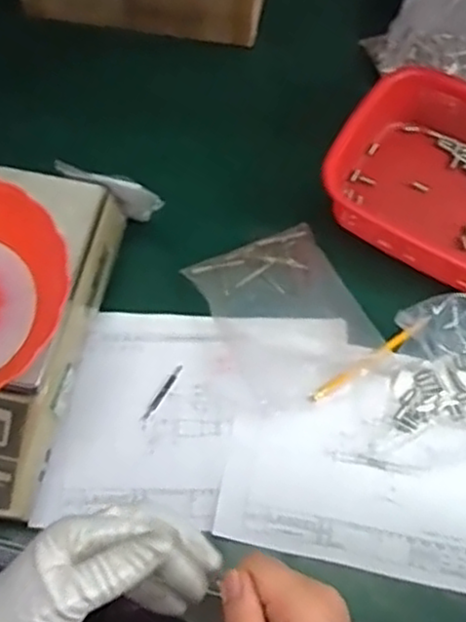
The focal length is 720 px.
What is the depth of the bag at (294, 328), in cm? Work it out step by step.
Edge pixels: (212, 257), (309, 399)
Physical size ≈ 17.5 cm
Apparent size = √((309 - 212)² + (399 - 257)²) = 172 px
Distance from the camera = focal length × physical size / apparent size = 720 × 17.5 / 172 = 73.3 cm
